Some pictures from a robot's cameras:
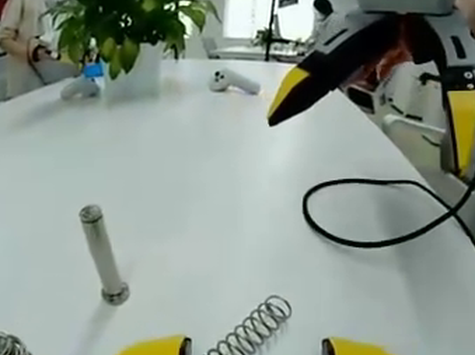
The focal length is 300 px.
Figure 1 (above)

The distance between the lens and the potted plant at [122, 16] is 51.4cm.
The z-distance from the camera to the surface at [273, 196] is 25.9cm.
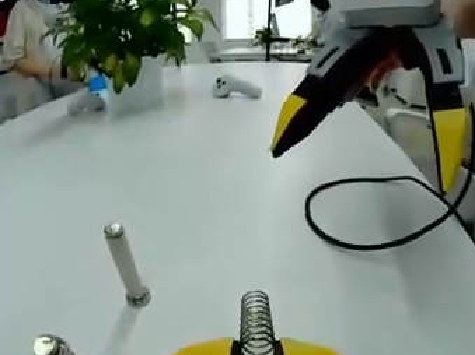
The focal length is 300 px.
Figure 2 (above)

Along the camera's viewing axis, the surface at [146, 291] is 17.8cm out.
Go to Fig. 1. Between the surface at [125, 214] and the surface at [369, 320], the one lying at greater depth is the surface at [125, 214].
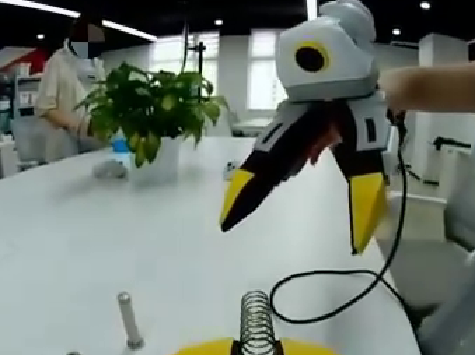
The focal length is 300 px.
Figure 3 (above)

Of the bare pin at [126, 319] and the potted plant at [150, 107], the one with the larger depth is the potted plant.
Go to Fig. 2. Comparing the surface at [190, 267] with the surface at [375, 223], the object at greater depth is the surface at [375, 223].
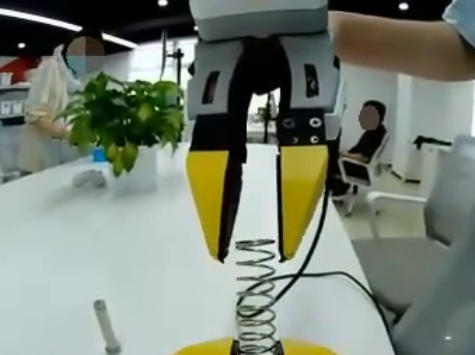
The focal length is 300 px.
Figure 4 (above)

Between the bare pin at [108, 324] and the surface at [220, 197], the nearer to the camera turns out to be the surface at [220, 197].
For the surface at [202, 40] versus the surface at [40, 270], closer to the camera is the surface at [202, 40].
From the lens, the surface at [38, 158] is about 126.9cm away.
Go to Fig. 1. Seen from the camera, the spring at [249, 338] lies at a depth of 13.0cm.
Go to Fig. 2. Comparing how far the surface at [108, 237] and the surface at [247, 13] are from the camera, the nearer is the surface at [108, 237].
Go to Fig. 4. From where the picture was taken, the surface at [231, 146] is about 13.6cm away.
